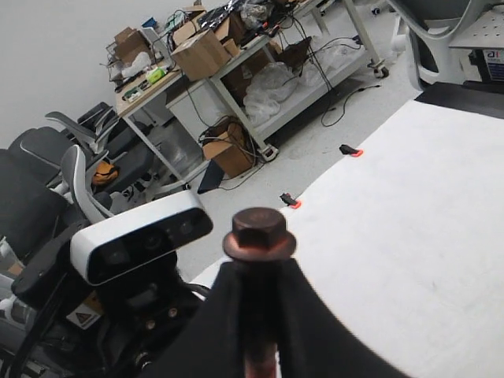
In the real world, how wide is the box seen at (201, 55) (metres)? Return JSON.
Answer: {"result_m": 0.263}
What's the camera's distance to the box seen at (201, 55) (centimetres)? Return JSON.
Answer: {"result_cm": 202.1}
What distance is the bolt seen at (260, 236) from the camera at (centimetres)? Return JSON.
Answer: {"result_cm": 9.6}
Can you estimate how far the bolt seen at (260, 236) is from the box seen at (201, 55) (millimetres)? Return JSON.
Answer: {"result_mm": 2043}
